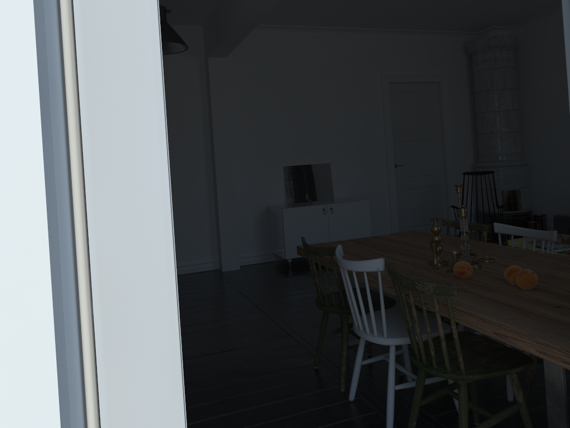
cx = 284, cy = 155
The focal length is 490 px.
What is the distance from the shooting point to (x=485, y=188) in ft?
23.9

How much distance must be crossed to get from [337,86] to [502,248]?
170 inches

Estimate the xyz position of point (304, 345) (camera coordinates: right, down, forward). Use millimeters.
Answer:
(141, 1351, 3495)

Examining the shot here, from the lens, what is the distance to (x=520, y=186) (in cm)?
710

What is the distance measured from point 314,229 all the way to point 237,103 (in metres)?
1.89

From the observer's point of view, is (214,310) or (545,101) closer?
(214,310)

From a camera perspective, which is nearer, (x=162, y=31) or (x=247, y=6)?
(x=162, y=31)

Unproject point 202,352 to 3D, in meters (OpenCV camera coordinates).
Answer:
(-0.58, 1.40, 3.48)

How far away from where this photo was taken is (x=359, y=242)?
137 inches

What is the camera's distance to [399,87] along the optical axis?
24.0 ft

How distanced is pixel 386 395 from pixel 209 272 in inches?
147

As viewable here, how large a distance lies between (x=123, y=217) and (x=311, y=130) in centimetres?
648

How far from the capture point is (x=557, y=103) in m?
6.84

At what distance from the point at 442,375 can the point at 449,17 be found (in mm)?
5688

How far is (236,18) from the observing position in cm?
475

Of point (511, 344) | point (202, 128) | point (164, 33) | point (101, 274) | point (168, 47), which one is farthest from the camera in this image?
point (202, 128)

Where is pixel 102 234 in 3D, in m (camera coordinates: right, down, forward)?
(-0.10, 0.04, 0.28)

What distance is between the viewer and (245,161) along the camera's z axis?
21.0ft

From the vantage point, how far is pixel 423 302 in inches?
77.5

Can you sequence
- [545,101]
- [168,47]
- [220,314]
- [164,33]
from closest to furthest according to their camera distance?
[164,33] < [168,47] < [220,314] < [545,101]

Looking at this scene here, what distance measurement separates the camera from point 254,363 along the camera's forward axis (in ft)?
10.6

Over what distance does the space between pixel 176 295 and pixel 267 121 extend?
625 centimetres

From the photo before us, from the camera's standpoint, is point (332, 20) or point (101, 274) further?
point (332, 20)
